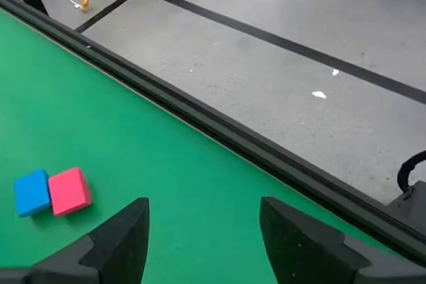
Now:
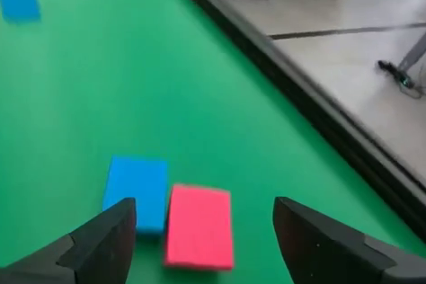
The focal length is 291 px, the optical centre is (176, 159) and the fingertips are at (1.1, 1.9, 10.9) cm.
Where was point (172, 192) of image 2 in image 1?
[48, 182]
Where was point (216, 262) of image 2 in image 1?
[77, 203]
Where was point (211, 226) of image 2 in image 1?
[71, 188]
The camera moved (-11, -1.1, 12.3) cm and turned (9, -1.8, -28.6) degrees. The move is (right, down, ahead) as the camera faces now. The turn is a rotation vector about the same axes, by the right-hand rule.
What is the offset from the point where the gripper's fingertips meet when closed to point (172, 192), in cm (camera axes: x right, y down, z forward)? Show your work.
Match in image 1: (48, 182)
Lens distortion: small
With the camera's turn undone = (48, 182) rotated by (-9, 1.8, 28.6) degrees = (51, 164)
Disparity in x = 51 − 172 = -121 px
Pixels from centre = 51 − 176 = -125 px
Depth = (focal length × move right − pixels from centre × move ahead) ÷ disparity = (291 × (-11) − (-125) × 12.3) ÷ (-121) = (-3201 − (-1537.5)) ÷ (-121) = -1663.5 ÷ (-121) = 13.7 cm
Right of the camera = (x − centre x) × depth ÷ focal length = (172 − 176) × 13.7 ÷ 291 = -0.2 cm
Down from the camera = (y − centre y) × depth ÷ focal length = (192 − 159) × 13.7 ÷ 291 = 1.6 cm
Offset = (right, down, depth) − fingertips = (-0.2, 1.6, 13.7) − (1.1, 1.9, 10.9) = (-1.3, -0.3, 2.8) cm
Is that point where the fingertips would close? no
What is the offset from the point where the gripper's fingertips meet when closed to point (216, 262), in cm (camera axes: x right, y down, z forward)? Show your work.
Match in image 1: (77, 203)
Lens distortion: small
With the camera's turn undone = (77, 203) rotated by (-9, 1.8, 28.6) degrees = (64, 196)
Disparity in x = 64 − 216 = -152 px
Pixels from centre = 64 − 176 = -112 px
Depth = (focal length × move right − pixels from centre × move ahead) ÷ disparity = (291 × (-11) − (-112) × 12.3) ÷ (-152) = (-3201 − (-1377.6)) ÷ (-152) = -1823.4 ÷ (-152) = 12.0 cm
Right of the camera = (x − centre x) × depth ÷ focal length = (216 − 176) × 12.0 ÷ 291 = 1.6 cm
Down from the camera = (y − centre y) × depth ÷ focal length = (262 − 159) × 12.0 ÷ 291 = 4.2 cm
Offset = (right, down, depth) − fingertips = (1.6, 4.2, 12.0) − (1.1, 1.9, 10.9) = (0.5, 2.3, 1.1) cm
Is that point where the fingertips would close? no
